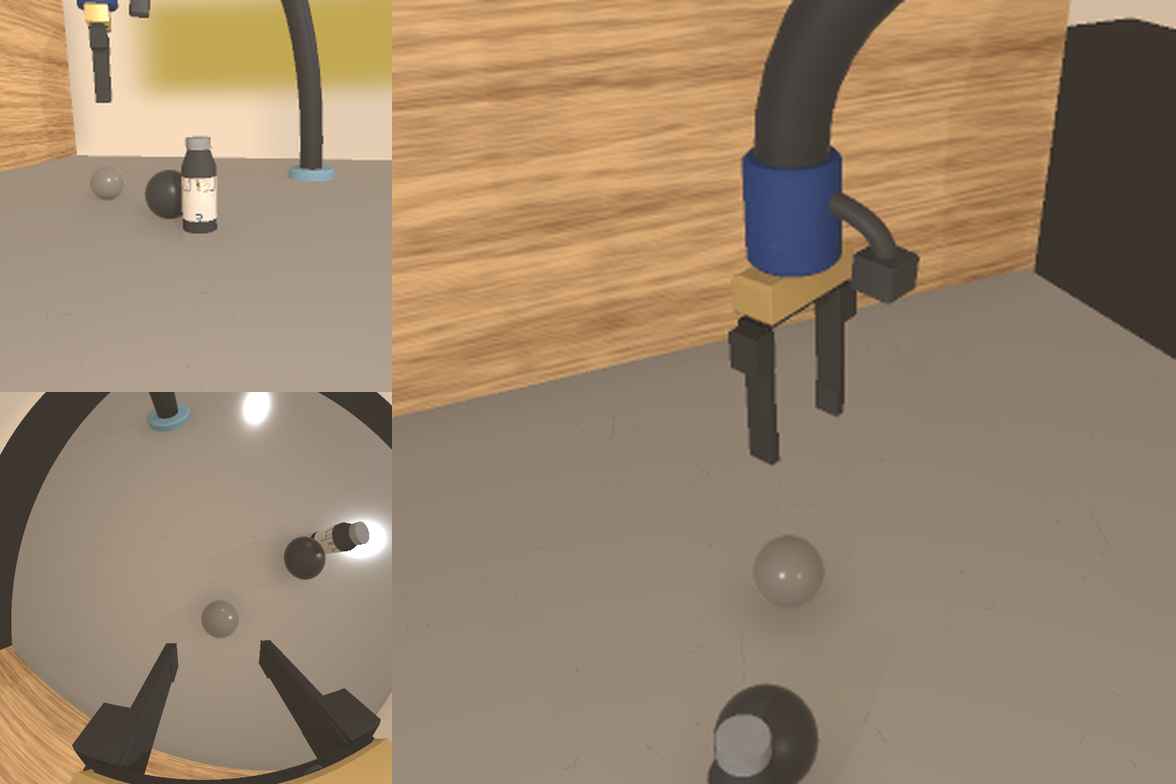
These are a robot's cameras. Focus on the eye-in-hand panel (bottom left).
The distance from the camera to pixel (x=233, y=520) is 27.2 cm.
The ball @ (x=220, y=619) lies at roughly 23.0 cm from the camera.
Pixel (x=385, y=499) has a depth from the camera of 22.7 cm.
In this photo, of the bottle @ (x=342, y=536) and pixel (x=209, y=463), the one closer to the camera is the bottle @ (x=342, y=536).
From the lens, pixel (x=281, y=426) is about 24.2 cm away.
